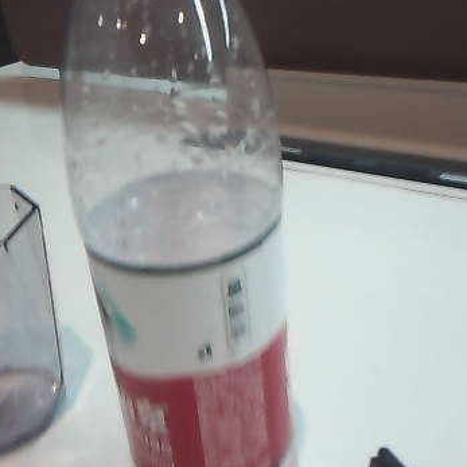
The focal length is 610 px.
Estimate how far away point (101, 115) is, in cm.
15.1
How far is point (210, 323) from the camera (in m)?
0.171
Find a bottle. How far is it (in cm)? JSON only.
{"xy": [172, 140], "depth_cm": 15.1}
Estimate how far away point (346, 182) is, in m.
0.507
